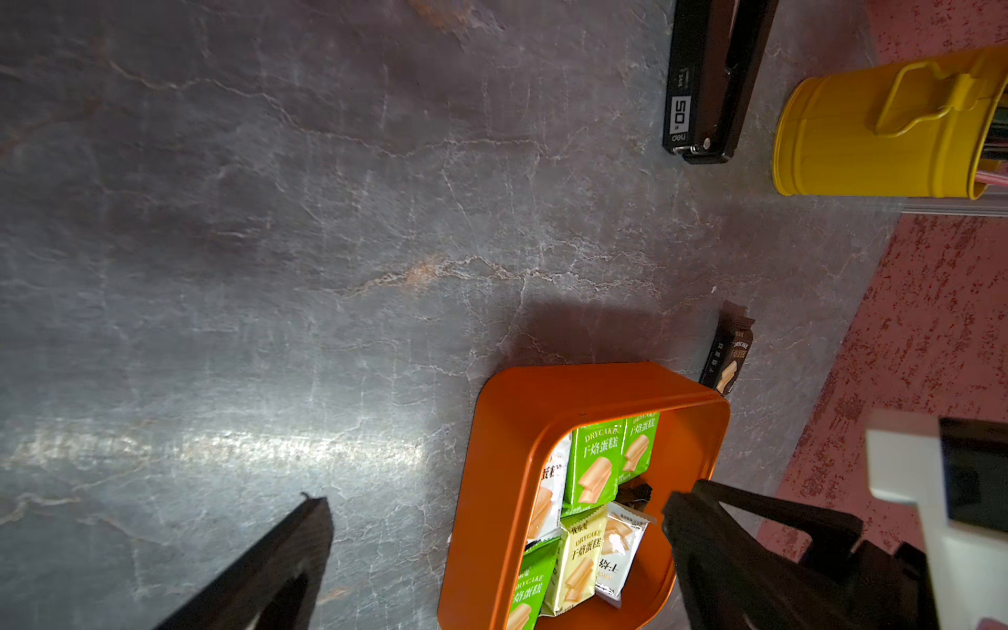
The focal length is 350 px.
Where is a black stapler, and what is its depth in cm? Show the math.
Pixel: (719, 29)
Endpoints: (667, 74), (754, 84)
Apparent span = sqrt((754 - 667)^2 + (84 - 74)^2) = 88 px
Physical span: about 5.0 cm
Depth = focal length * physical span / apparent span = 350 * 5.0 / 88 = 19.9 cm
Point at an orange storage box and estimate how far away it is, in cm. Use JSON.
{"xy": [533, 403], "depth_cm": 18.3}
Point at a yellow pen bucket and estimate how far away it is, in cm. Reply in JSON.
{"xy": [880, 132], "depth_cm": 24.4}
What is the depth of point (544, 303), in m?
0.215
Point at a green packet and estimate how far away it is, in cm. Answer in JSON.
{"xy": [541, 556], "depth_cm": 23.1}
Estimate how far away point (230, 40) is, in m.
0.114
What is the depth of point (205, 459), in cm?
14.2
